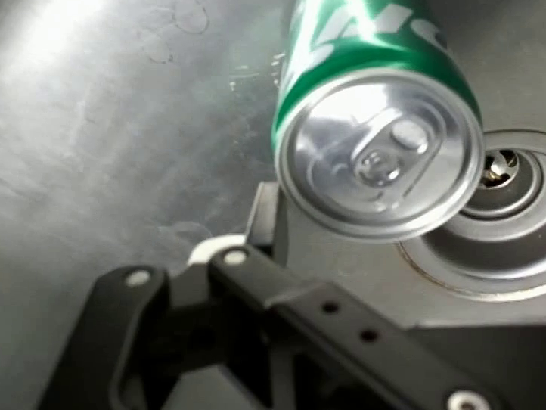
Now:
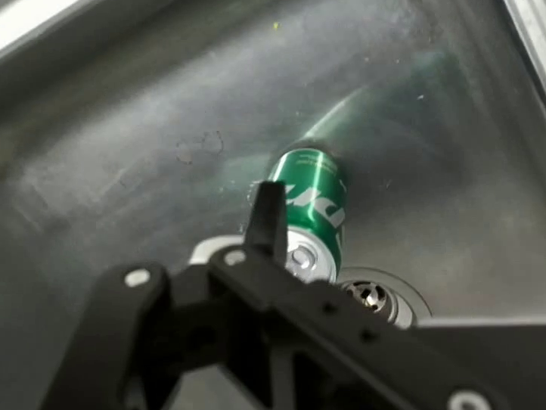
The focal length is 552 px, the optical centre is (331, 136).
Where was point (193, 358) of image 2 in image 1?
on the gripper
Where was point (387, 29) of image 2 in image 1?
out of view
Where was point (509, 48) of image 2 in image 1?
out of view
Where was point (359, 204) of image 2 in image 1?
[454, 39]
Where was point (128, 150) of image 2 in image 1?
[74, 70]
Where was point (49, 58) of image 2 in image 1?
out of view
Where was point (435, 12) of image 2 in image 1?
out of view
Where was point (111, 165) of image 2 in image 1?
[62, 99]
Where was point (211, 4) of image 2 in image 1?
out of view
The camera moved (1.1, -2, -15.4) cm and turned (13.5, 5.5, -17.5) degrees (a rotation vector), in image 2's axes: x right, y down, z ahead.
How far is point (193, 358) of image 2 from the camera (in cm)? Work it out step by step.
In image 1: it moves with the camera, so can't triangulate
Depth by eye ≈ 11.0 cm
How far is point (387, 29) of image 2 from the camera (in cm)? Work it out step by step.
In image 1: out of view, so can't triangulate
Depth by eye ≈ 35.5 cm
